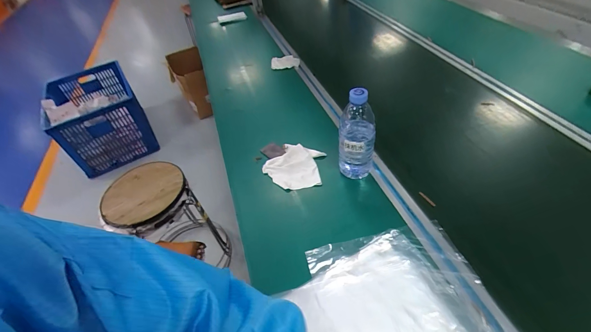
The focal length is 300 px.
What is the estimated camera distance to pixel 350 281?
47.5 centimetres

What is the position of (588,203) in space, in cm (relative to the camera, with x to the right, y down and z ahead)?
(79.3, 10.1, 80.2)

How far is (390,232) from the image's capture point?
522mm

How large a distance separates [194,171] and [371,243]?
5.559 ft

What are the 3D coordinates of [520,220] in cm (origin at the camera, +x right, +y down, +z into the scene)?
(68.0, 16.4, 89.6)

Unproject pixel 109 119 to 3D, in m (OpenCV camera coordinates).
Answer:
(-1.027, -0.256, 1.636)

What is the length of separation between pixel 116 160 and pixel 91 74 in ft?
2.177

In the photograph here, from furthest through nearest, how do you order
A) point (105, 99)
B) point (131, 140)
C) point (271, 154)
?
point (105, 99) > point (131, 140) > point (271, 154)

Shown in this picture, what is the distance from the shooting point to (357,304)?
0.449 m

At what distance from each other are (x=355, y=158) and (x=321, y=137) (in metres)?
0.576

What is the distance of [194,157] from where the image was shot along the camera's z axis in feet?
6.579

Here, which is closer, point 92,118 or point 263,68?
point 263,68

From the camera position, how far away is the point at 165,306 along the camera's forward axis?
0.311 m

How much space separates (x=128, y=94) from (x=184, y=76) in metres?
0.500

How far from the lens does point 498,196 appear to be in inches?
35.78

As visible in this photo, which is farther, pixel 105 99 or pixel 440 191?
pixel 105 99

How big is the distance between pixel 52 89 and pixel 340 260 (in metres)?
2.423

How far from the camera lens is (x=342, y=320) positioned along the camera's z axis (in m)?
0.435

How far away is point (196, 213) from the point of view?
1.359 metres

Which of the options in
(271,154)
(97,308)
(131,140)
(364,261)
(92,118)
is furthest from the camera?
(131,140)

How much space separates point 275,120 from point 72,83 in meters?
1.610

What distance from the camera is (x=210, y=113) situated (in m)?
1.947

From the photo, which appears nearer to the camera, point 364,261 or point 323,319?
point 323,319
